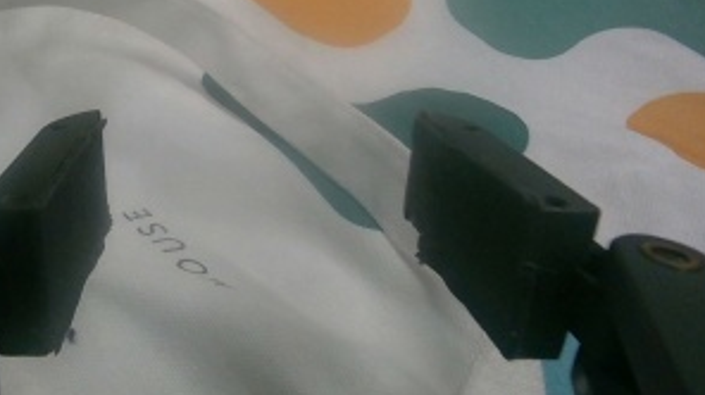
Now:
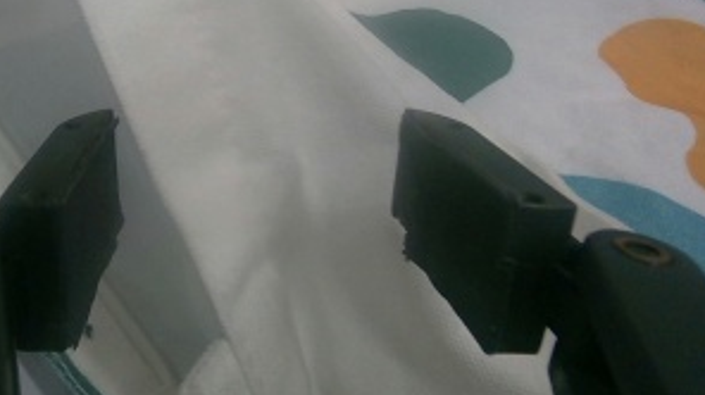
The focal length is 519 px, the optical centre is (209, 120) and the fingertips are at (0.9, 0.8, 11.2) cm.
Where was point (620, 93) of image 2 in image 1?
[659, 169]
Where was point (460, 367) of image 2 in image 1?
out of view
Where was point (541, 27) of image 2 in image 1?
[556, 105]
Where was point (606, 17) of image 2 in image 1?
[624, 93]
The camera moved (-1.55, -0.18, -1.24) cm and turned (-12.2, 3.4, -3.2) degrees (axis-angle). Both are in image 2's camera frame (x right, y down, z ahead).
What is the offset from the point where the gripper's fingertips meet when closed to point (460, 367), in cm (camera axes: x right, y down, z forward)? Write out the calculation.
Match in image 1: out of view, so can't triangulate
Depth ~ 11.7 cm
Right of the camera = (x - centre x) * depth / focal length = (460 - 209) * 11.7 / 519 = 5.7 cm
Down from the camera = (y - centre y) * depth / focal length = (367 - 120) * 11.7 / 519 = 5.6 cm
Offset = (right, down, depth) - fingertips = (5.7, 5.6, 11.7) - (0.9, 0.8, 11.2) = (4.8, 4.8, 0.5) cm
Would closing now pinch that exact spot? no
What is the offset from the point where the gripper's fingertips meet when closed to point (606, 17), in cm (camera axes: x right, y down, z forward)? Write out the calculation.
Match in image 1: (624, 93)
Lens distortion: small
Corrected for the turn = (624, 93) rotated by (12.2, -3.4, 3.2) degrees = (591, 6)
Parallax in x = 591 - 606 = -15 px
Pixels from centre = 591 - 209 = 382 px
Depth = (focal length * move right - pixels from centre * move ahead) / parallax = (519 * (-1.55) - 382 * (-1.24)) / (-15) = (-804.45 - (-473.68)) / (-15) = -330.77 / (-15) = 22.1 cm
Right of the camera ~ 17.1 cm
Down from the camera ~ -4.4 cm
Offset = (right, down, depth) - fingertips = (17.1, -4.4, 22.1) - (0.9, 0.8, 11.2) = (16.2, -5.2, 10.9) cm
Would closing now pinch that exact spot? no
